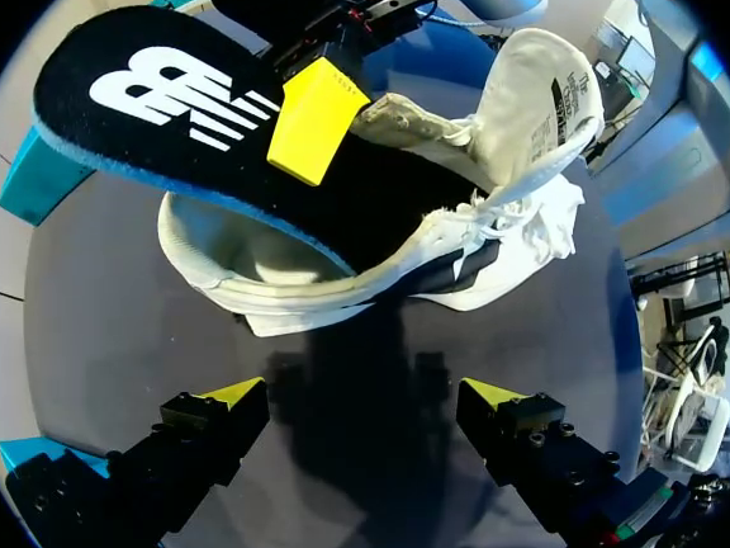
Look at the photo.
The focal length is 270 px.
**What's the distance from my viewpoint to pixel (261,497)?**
0.152 meters from the camera.

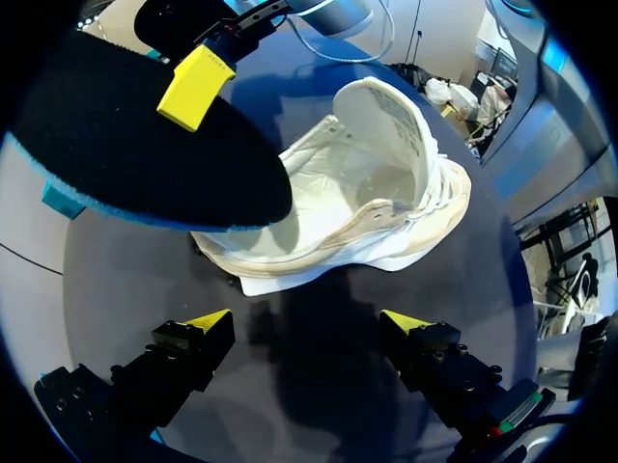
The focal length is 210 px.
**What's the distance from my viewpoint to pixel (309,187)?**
0.179 meters from the camera.

